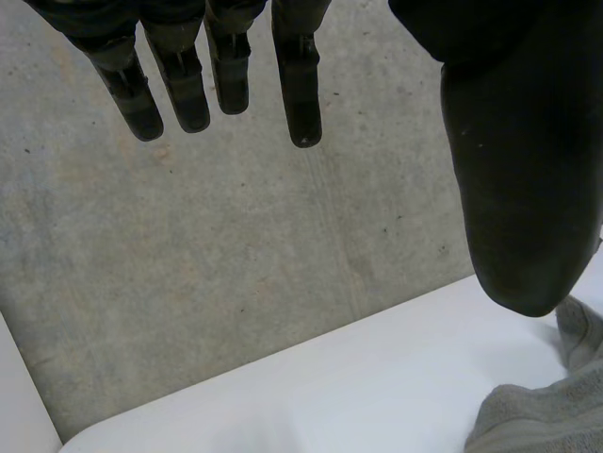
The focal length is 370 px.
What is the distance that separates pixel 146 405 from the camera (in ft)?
2.140

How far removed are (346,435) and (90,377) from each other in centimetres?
46.5

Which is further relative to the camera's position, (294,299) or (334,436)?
(294,299)

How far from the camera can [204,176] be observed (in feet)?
2.104

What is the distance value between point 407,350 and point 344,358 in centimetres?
10.3

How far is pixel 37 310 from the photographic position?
0.608m

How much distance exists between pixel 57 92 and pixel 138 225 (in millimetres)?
242

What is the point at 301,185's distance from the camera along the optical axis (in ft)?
2.229

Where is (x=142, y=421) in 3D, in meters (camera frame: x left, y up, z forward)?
(0.262, -0.315, 0.602)

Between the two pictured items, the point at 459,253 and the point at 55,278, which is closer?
the point at 55,278

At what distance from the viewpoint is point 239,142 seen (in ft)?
2.125

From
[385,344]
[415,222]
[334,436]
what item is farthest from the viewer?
[415,222]

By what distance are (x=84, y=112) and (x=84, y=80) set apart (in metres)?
0.050

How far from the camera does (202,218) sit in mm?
648

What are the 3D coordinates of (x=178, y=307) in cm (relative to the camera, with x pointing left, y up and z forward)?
(22.0, -13.8, 65.5)

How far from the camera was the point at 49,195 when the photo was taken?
1.948 ft

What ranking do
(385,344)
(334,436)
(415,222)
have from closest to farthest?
(334,436) < (385,344) < (415,222)

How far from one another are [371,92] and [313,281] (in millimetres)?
372

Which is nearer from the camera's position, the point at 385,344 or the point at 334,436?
the point at 334,436

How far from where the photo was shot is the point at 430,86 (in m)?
0.713

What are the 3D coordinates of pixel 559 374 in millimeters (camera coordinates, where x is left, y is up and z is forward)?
(-302, -170, 430)

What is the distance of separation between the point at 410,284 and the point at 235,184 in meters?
0.399

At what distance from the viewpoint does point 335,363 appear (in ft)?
1.960
